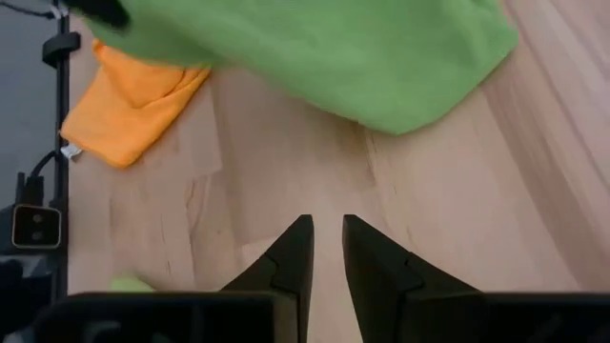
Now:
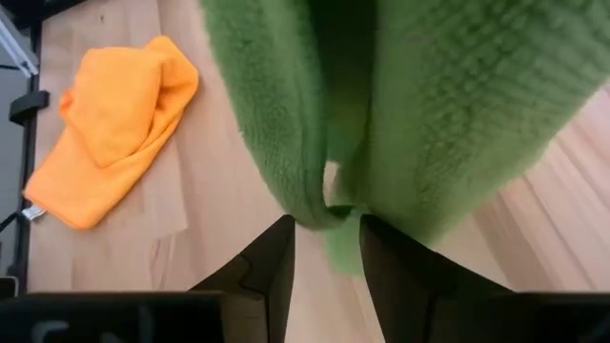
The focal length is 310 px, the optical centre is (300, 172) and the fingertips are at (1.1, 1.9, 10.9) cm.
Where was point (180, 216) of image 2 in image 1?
[215, 158]
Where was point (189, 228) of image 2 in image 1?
[223, 169]
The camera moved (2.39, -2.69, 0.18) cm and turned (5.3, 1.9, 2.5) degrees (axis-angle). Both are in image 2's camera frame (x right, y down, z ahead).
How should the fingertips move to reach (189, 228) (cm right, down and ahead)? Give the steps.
Match in image 1: (223, 169)
Lens distortion: small
With the camera's turn undone = (223, 169) rotated by (-5.3, -1.9, -2.5) degrees = (212, 201)
Disparity in y = 201 − 228 = -27 px
Pixels from centre = 201 − 172 = 29 px
Depth = (focal length × move down − pixels from centre × move ahead) / disparity = (310 × (-2.69) − 29 × 0.18) / (-27) = (-833.9 − 5.22) / (-27) = -839.12 / (-27) = 31.1 cm
Right of the camera = (x − centre x) × depth / focal length = (189 − 300) × 31.1 / 310 = -11.1 cm
Down from the camera = (y − centre y) × depth / focal length = (228 − 172) × 31.1 / 310 = 5.6 cm
From the fingertips = (right, down, depth) − fingertips = (-11.1, 5.6, 31.1) − (1.1, 1.9, 10.9) = (-12.2, 3.7, 20.2) cm
Between the fingers? no
